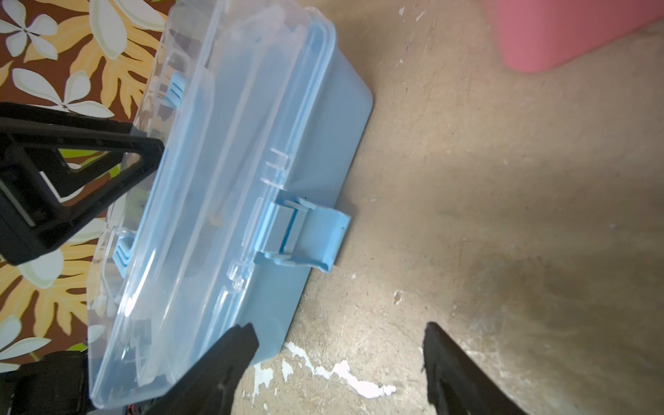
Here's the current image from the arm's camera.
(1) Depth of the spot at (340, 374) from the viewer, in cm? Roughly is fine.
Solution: 18cm
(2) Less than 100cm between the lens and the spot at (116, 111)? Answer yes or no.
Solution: yes
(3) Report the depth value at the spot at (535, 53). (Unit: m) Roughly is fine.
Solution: 0.14m
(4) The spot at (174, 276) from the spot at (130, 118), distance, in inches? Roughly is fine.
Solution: 26in
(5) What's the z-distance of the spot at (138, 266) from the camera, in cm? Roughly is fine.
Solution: 13cm
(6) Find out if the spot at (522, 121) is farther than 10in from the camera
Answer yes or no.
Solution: no
